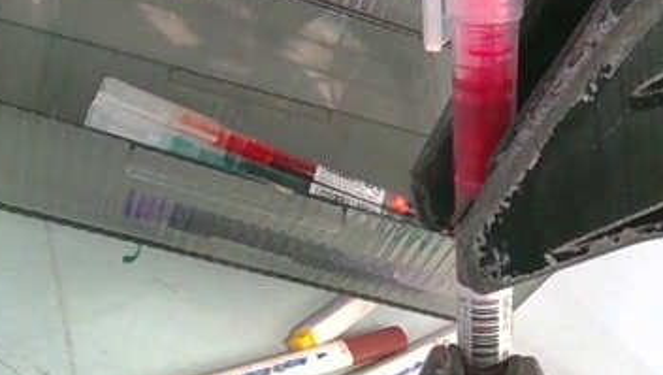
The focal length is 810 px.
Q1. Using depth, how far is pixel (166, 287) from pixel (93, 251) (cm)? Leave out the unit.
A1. 3.2

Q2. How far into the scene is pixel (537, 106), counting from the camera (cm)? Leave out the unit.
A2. 11.3

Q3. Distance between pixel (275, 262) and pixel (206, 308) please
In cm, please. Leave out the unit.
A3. 6.5

